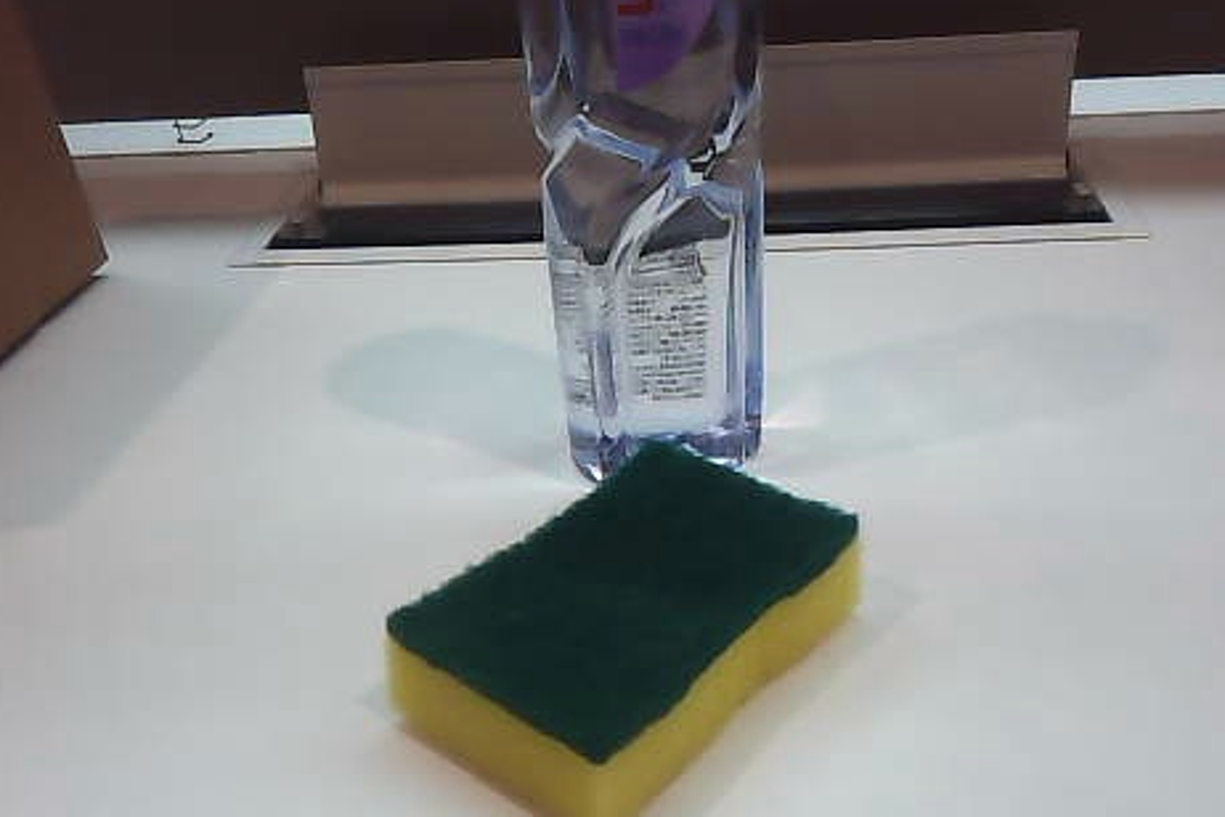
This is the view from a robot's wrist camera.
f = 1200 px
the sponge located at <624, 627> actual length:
10.8 cm
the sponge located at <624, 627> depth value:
28.2 cm
